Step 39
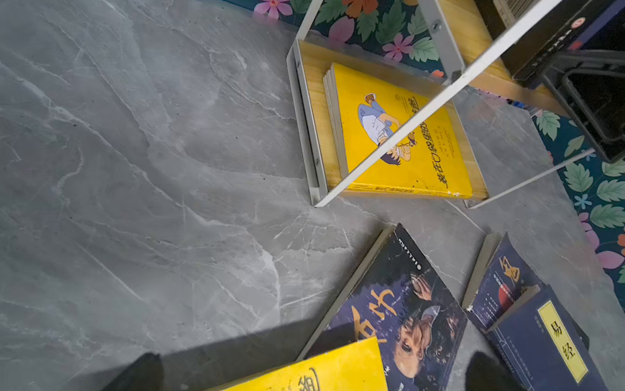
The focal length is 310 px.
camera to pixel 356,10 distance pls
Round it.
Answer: Roughly 0.49 m from the viewpoint.
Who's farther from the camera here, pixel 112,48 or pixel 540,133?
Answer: Pixel 540,133 sits farther back.
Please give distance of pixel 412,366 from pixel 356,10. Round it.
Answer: My estimate is 0.47 m.
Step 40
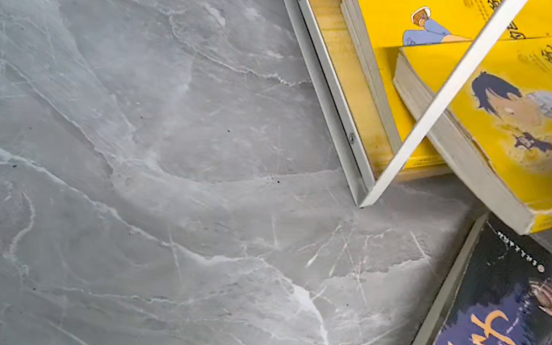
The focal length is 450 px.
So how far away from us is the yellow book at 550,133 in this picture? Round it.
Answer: The yellow book at 550,133 sits about 0.28 m away.
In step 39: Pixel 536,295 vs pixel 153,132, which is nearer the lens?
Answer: The nearer one is pixel 153,132.
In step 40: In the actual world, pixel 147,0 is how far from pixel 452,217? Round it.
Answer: Approximately 0.29 m.
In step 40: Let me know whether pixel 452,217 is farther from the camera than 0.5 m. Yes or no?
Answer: No.
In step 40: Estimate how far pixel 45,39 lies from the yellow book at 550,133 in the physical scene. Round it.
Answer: About 0.35 m apart.
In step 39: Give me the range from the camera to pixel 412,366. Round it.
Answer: Roughly 0.32 m from the viewpoint.
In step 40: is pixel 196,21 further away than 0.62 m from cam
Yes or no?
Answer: No.
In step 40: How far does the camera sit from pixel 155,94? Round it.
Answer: Around 0.35 m.
